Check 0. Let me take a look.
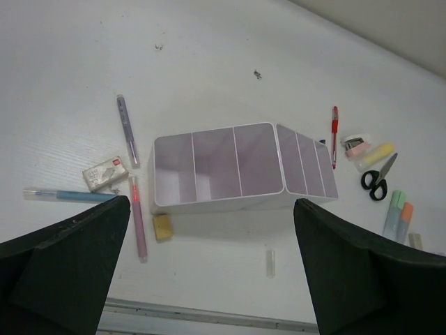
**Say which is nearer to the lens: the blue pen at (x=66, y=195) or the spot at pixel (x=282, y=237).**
blue pen at (x=66, y=195)

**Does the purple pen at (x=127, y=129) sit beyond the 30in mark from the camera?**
no

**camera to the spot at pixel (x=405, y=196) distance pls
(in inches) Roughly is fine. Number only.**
23

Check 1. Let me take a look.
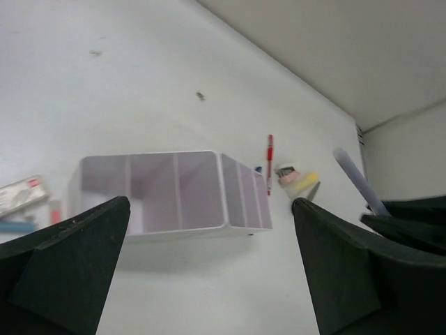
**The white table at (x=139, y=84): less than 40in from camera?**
yes

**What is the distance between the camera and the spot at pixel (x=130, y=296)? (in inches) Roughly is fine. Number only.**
14

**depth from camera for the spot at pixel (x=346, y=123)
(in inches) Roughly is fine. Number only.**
35

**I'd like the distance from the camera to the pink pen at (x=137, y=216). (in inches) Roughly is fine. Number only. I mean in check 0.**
15

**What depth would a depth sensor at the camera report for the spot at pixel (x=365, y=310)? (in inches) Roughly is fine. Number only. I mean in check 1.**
3

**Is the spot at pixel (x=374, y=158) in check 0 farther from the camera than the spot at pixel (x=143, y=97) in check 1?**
yes

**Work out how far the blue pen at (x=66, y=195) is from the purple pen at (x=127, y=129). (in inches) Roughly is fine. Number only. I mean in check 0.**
5

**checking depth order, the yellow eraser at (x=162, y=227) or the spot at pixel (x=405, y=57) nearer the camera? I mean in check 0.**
yellow eraser at (x=162, y=227)

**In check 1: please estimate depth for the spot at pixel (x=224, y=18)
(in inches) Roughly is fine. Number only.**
26

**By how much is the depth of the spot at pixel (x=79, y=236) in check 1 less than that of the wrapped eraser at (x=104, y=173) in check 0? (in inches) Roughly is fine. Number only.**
11

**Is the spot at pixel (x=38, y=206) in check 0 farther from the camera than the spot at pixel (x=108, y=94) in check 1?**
no

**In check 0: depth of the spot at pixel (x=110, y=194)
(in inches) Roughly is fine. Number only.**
15

